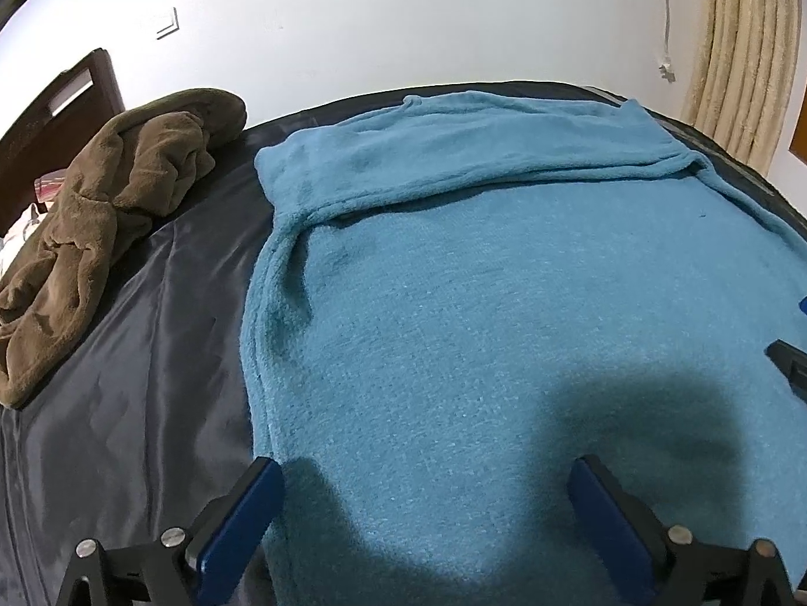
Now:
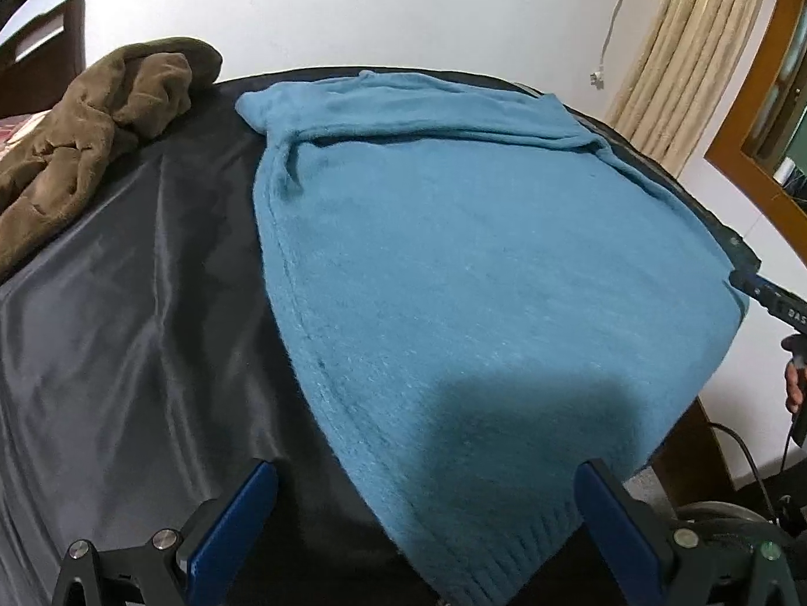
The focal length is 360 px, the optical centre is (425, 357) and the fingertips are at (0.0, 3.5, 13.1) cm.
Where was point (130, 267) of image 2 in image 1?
[123, 422]
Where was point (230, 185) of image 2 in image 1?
[232, 298]
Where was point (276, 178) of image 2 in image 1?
[265, 311]
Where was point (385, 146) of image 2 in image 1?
[428, 214]
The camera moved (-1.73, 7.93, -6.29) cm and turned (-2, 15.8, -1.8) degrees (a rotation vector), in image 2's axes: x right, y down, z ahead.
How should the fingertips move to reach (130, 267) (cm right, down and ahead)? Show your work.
In image 1: (123, 422)
Lens distortion: too large to triangulate
Depth by eye ~ 15.3 cm
Right of the camera ~ -17.3 cm
Down from the camera ~ -5.3 cm
Offset = (right, down, depth) - fingertips = (-17.3, -5.3, 15.3) - (0.0, 3.5, 13.1) = (-17.3, -8.8, 2.2) cm
Would closing now pinch that exact spot? no
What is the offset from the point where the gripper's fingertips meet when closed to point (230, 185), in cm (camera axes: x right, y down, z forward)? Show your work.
In image 1: (232, 298)
Lens distortion: too large to triangulate
Depth by eye ~ 20.8 cm
Right of the camera ~ -13.9 cm
Down from the camera ~ -12.3 cm
Offset = (right, down, depth) - fingertips = (-13.9, -12.3, 20.8) - (0.0, 3.5, 13.1) = (-13.9, -15.8, 7.7) cm
Would closing now pinch that exact spot? no
